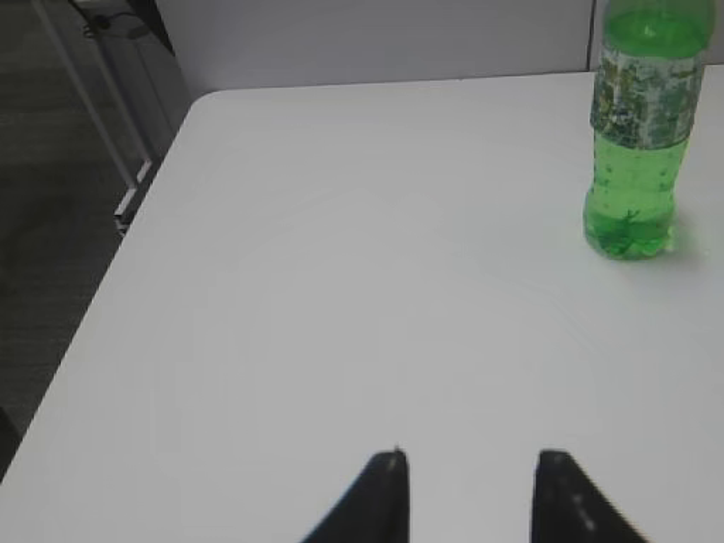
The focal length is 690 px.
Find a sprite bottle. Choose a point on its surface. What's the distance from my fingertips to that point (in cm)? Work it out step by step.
Where the fingertips would meet: at (469, 507), depth ≈ 12.0 cm
Sprite bottle: at (655, 38), depth ≈ 36.3 cm
Ahead = object depth - fingertip depth = 36.3 - 12.0 = 24.3 cm
Right of the fingertips ≈ 10.1 cm
Down from the fingertips ≈ -17.8 cm
Distance = √(ahead² + right² + down²) = √(24.3² + 10.1² + (-17.8)²) = 31.8 cm
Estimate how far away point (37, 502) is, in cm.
36.0
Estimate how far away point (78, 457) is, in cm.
37.9
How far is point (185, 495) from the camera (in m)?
0.36
